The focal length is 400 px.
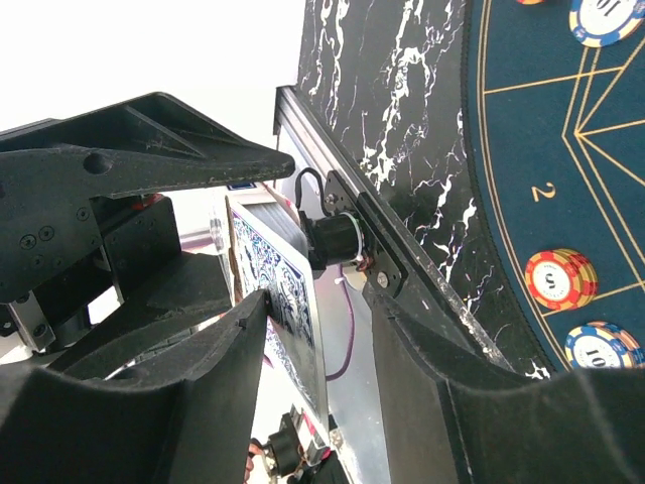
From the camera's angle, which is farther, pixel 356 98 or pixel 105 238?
pixel 356 98

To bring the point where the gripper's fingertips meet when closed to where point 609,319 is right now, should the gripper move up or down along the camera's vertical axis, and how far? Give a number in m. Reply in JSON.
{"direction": "down", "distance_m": 0.025}

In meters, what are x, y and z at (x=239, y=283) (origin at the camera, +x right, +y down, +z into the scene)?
(-0.039, 0.018, 0.183)

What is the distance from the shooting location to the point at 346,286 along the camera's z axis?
0.609 m

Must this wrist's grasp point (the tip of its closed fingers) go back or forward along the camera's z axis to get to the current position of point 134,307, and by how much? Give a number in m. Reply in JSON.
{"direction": "forward", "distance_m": 0.052}

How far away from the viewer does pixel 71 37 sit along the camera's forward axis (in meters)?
0.491

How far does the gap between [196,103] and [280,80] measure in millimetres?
145

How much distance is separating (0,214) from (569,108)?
288 millimetres

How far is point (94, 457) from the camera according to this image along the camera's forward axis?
4.3 centimetres

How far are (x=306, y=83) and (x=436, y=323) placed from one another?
0.384m

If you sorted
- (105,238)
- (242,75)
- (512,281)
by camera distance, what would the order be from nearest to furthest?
(105,238)
(512,281)
(242,75)

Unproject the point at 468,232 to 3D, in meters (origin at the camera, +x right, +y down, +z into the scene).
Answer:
(0.126, -0.012, 0.344)

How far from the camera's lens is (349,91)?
47.4 centimetres

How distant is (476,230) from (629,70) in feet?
0.508

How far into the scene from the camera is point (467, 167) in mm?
328

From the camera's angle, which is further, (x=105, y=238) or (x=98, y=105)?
(x=98, y=105)

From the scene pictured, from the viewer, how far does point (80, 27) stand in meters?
0.488

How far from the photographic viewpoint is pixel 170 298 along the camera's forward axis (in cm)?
20.7

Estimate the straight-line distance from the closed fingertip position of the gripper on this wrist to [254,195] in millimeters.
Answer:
52

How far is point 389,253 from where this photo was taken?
1.526ft

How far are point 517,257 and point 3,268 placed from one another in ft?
1.002

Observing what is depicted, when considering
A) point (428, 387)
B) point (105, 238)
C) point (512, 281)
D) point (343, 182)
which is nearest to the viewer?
point (428, 387)

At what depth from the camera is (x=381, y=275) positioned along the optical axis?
488 millimetres

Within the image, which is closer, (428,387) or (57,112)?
(428,387)

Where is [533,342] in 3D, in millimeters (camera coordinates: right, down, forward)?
(160, 73, 297)

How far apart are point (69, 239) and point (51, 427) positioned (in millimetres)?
158

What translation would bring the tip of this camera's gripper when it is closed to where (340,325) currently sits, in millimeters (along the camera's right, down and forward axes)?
(30, 113, 514)
